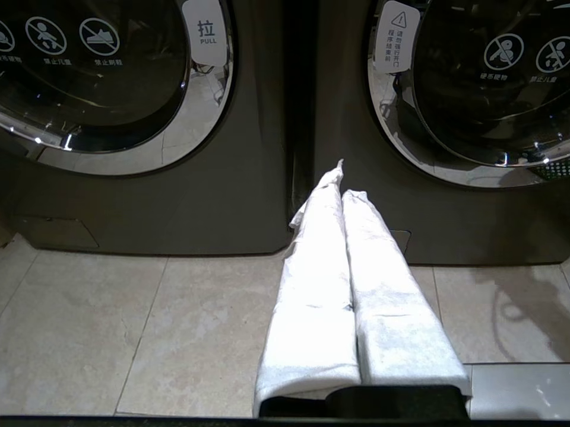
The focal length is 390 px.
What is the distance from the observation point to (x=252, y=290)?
0.952m

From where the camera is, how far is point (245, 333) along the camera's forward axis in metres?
0.885

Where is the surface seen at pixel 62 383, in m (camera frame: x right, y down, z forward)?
(-0.455, 0.348, 0.826)

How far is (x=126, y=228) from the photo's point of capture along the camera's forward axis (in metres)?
0.922

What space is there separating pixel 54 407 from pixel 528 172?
1.011 m

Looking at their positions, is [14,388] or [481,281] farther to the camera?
[481,281]

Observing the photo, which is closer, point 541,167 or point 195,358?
point 541,167

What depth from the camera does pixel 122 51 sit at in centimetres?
60.0

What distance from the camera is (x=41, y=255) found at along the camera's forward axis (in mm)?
1030

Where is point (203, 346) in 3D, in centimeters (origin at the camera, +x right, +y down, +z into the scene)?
(-17.6, 29.0, 86.7)

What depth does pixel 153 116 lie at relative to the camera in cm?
69.1

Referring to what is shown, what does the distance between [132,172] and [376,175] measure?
46.7cm

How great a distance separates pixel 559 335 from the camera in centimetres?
85.1

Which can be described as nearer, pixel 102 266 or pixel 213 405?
pixel 213 405

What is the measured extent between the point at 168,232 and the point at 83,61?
41.8cm

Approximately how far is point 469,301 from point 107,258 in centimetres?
89.5

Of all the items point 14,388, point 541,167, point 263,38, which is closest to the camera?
point 263,38

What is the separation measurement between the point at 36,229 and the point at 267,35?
0.720m

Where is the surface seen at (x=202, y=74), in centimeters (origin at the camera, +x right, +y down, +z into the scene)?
(-12.7, -21.4, 61.7)

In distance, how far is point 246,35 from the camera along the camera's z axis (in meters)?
0.582

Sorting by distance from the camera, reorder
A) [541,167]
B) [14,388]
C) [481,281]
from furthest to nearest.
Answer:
1. [481,281]
2. [14,388]
3. [541,167]

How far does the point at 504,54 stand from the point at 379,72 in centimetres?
18.2

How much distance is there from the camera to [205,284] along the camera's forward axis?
0.967 metres
